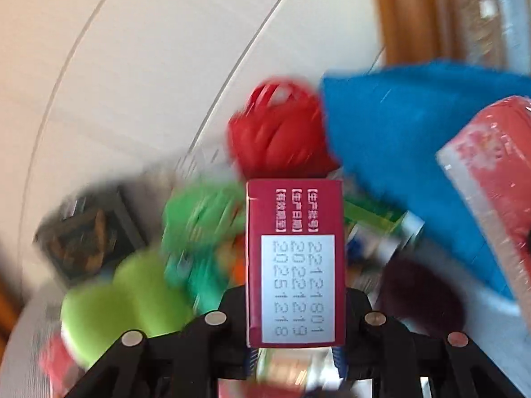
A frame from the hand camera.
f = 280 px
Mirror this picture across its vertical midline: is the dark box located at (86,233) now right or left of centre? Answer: right
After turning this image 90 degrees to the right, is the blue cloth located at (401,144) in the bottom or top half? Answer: bottom
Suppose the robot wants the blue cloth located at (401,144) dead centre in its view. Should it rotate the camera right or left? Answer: right
